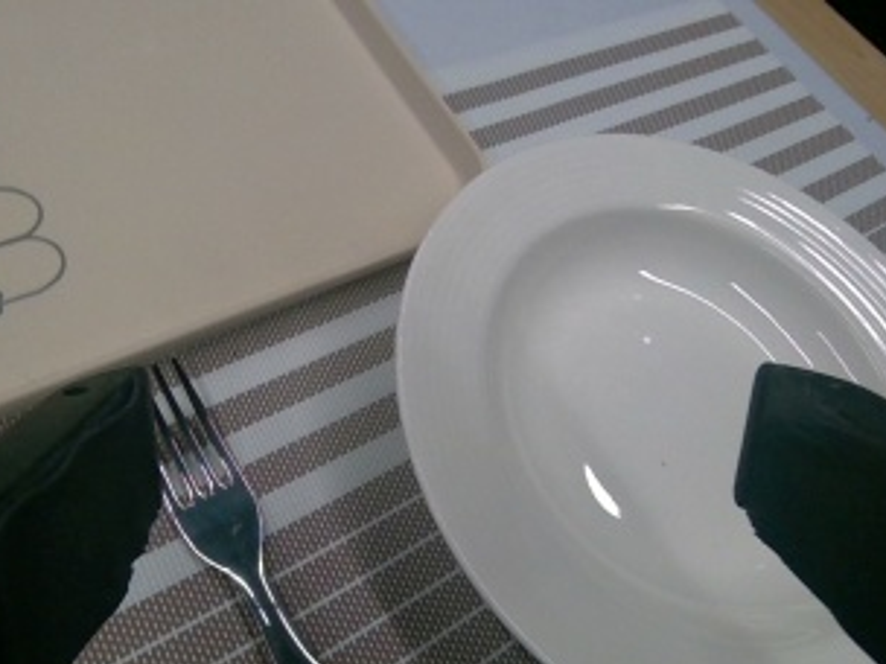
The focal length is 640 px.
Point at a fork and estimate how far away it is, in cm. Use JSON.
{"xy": [220, 511], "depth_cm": 18.9}
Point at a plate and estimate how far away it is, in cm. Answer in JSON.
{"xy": [677, 394], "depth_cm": 23.3}
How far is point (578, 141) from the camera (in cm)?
23.9
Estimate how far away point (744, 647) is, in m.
0.178
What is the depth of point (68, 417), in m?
0.068
